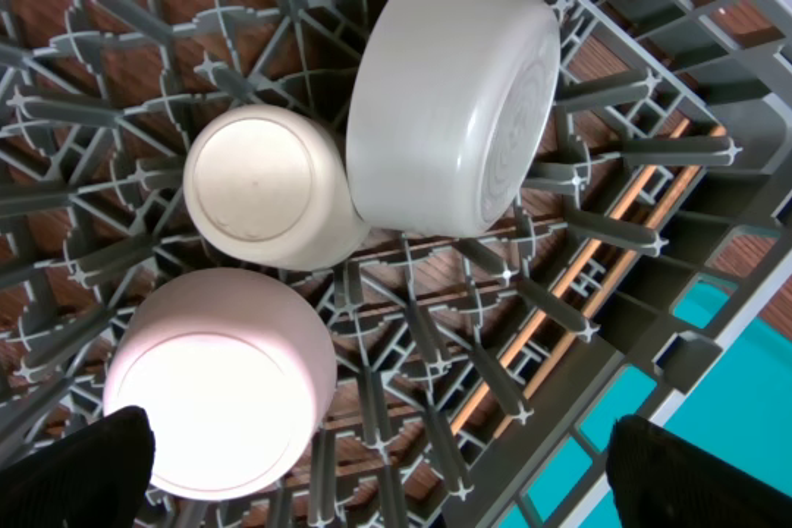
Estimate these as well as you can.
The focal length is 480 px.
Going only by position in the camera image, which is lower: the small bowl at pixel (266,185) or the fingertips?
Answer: the fingertips
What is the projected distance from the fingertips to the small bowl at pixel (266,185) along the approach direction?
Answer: 9.7 cm
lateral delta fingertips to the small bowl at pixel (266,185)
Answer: left by 4.2 cm
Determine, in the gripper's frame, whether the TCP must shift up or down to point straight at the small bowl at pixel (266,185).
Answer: up
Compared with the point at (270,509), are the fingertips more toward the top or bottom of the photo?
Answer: top
